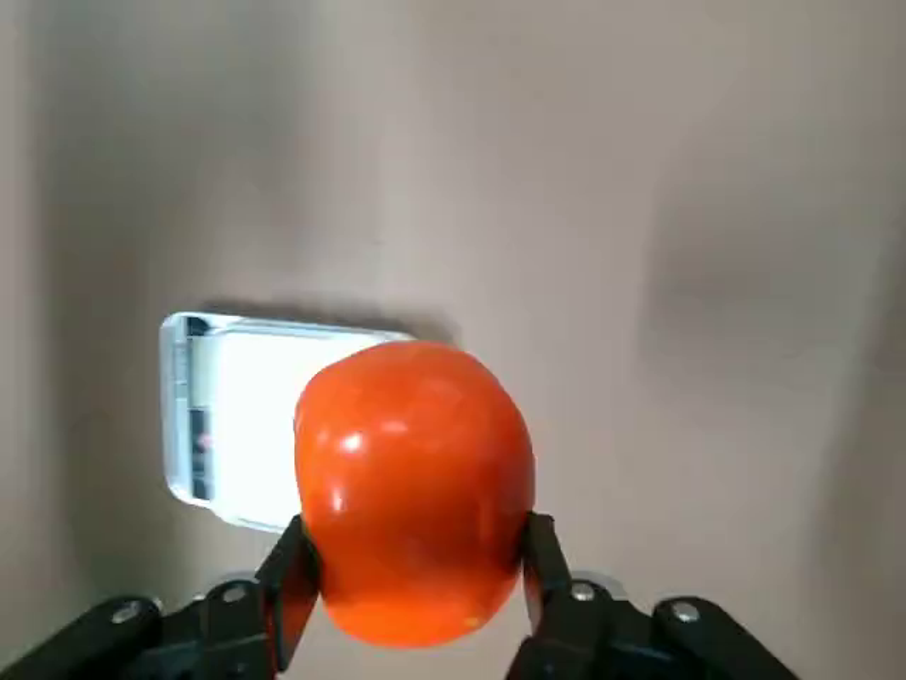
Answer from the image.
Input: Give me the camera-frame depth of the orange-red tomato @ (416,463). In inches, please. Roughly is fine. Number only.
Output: 5
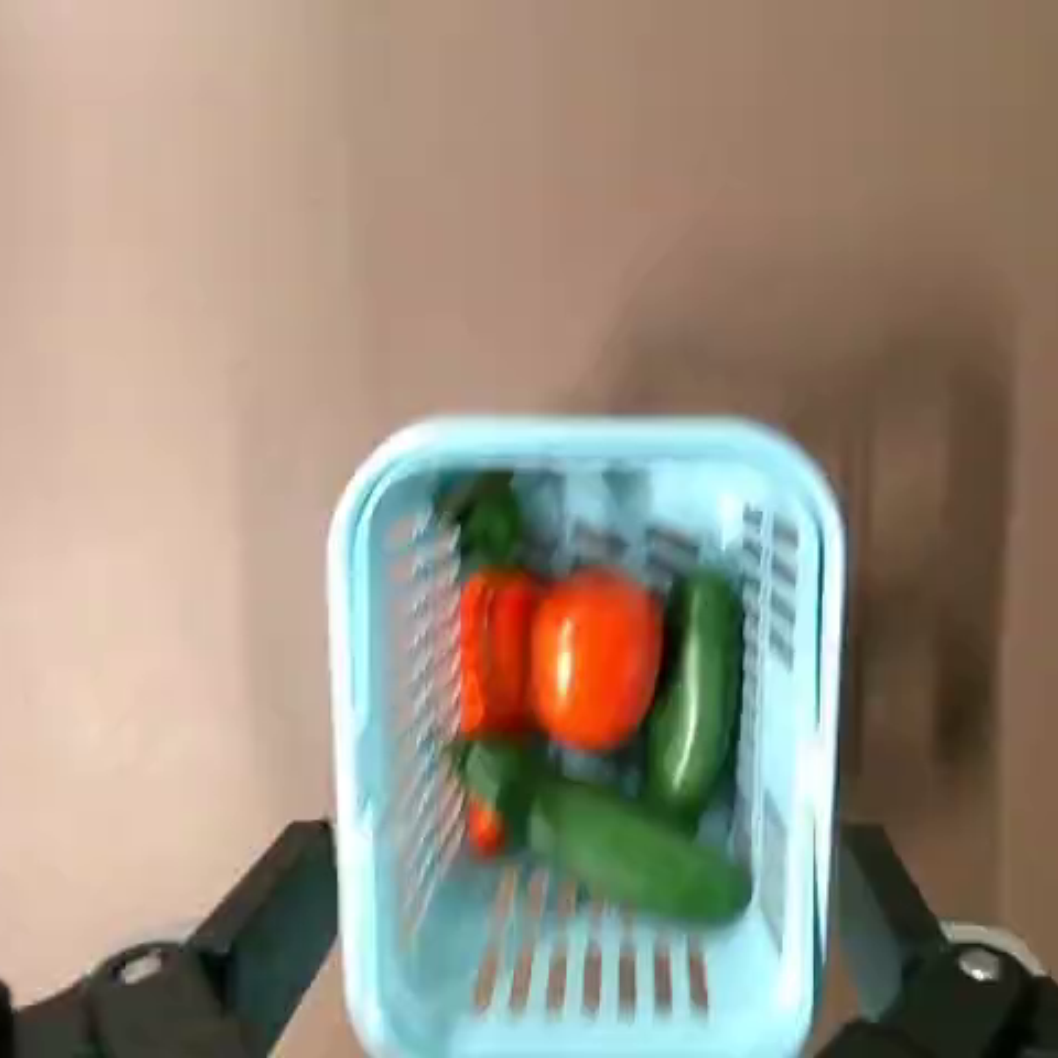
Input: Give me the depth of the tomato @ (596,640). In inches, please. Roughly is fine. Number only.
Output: 16
